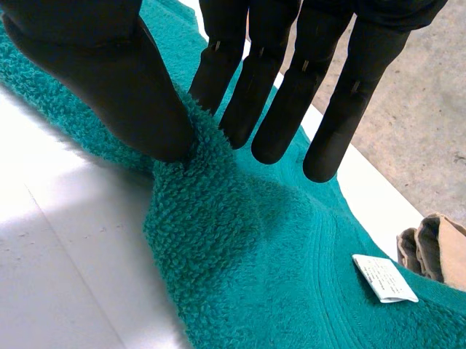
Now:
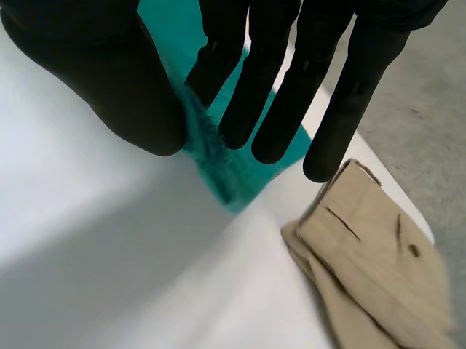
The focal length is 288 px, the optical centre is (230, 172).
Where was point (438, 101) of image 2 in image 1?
out of view
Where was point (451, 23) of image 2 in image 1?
out of view
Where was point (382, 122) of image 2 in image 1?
[422, 171]
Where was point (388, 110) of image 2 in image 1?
[428, 157]
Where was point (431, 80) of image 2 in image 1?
out of view
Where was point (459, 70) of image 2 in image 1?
out of view
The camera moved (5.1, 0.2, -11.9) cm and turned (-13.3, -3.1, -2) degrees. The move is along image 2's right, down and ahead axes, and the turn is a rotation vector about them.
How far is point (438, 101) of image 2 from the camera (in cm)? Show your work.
Match in image 1: out of view, so can't triangulate
Depth by eye ≈ 50.6 cm
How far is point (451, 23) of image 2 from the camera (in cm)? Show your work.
Match in image 1: out of view, so can't triangulate
Depth by eye ≈ 45.6 cm
